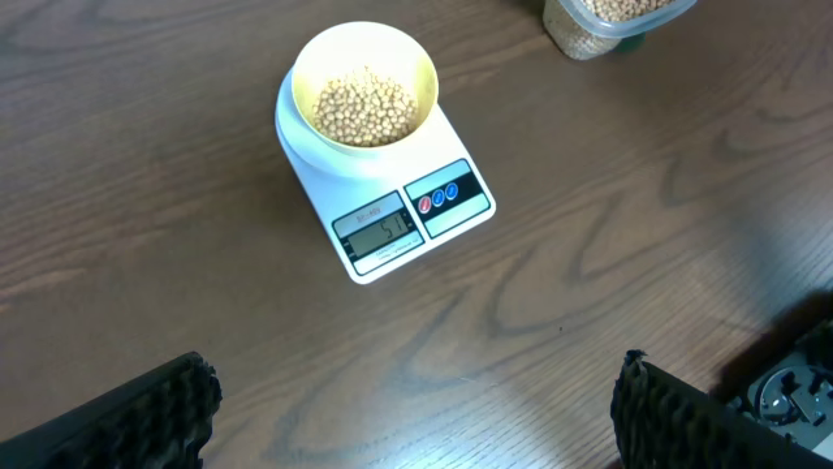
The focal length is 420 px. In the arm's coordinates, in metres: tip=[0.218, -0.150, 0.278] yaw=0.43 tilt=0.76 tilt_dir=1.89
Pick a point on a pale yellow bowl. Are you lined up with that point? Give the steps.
Pale yellow bowl: pixel (313, 59)
Spot straight below the gripper: (383, 371)
Offset right in the image ≈ -0.070 m
Offset up in the image ≈ 0.250 m
Image right, in the arm's axes = (cos(yaw), sin(yaw)) = (cos(0.43), sin(0.43)) = (0.909, 0.417)
Image up, in the arm's axes = (-sin(yaw), cos(yaw)) = (-0.417, 0.909)
Move = offset right × image right + offset up × image up = -0.070 × (0.909, 0.417) + 0.250 × (-0.417, 0.909) = (-0.168, 0.198) m
Goal = tip + move = (0.218, -0.150) + (-0.168, 0.198) = (0.050, 0.048) m
Distance to move = √((-0.168)² + 0.198²) = 0.260 m
Lined up (within 0.02 m)? 0.260 ≥ 0.02, so no
